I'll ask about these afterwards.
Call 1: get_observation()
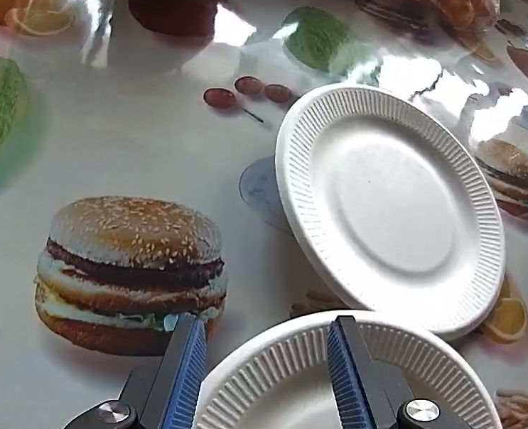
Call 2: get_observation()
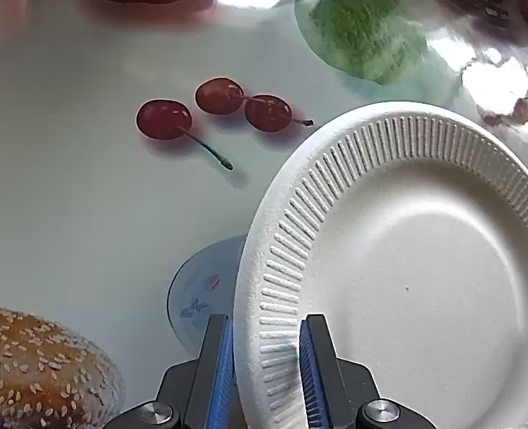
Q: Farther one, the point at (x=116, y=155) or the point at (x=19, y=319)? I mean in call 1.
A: the point at (x=116, y=155)
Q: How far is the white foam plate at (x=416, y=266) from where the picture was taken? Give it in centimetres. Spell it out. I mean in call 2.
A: sixteen centimetres
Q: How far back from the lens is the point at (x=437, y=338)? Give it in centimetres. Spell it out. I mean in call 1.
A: twenty centimetres
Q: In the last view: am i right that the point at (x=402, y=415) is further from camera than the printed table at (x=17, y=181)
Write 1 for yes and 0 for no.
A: 0
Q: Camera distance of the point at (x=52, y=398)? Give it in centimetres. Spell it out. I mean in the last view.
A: twelve centimetres
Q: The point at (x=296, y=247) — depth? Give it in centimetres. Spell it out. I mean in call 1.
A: twenty-four centimetres
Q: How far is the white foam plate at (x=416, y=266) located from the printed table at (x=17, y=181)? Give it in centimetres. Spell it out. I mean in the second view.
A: fifteen centimetres
